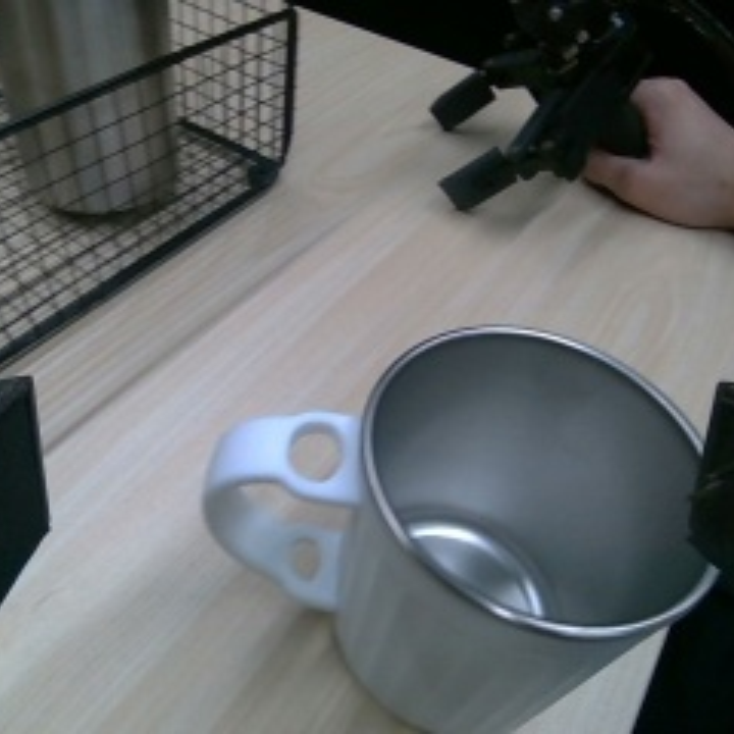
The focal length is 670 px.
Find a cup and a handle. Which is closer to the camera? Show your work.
Cup: pixel (509, 567), depth ~ 23.5 cm
Handle: pixel (258, 536), depth ~ 20.4 cm
Depths: 20.4 < 23.5
Closer to the camera: handle
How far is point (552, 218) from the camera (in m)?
0.405
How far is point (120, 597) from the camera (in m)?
0.231
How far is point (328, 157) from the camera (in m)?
0.433
